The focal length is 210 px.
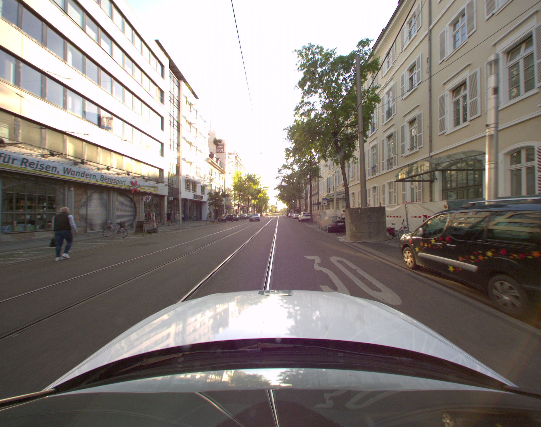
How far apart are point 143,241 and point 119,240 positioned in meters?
1.75

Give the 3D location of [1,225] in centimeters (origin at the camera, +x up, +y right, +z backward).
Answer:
(-58, -1375, -1093)

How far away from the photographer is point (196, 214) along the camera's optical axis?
38.9 metres

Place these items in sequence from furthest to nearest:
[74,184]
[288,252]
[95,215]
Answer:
[95,215]
[74,184]
[288,252]

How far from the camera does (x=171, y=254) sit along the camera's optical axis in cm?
767

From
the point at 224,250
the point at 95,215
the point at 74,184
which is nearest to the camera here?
the point at 224,250

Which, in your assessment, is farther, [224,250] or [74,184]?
[74,184]

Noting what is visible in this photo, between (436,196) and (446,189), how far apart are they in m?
0.56

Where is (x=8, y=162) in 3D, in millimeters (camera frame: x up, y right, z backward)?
(2543, -13219, -10728)

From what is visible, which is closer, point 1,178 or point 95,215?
point 1,178

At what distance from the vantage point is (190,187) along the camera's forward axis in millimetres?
33260

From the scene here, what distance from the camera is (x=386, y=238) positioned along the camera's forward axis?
37.3 ft

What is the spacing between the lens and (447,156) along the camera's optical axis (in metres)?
9.50

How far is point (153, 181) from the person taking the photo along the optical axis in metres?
23.2

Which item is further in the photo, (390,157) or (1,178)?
(390,157)

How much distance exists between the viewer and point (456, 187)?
11.0m

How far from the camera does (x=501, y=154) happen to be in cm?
855

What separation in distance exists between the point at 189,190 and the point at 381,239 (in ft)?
94.6

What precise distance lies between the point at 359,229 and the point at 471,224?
23.7 feet

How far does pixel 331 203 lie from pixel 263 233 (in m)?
24.6

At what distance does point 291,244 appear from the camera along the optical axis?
387 inches

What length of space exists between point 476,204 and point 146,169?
84.9 ft

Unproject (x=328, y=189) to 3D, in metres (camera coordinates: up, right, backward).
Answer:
(4.36, 10.54, -38.40)
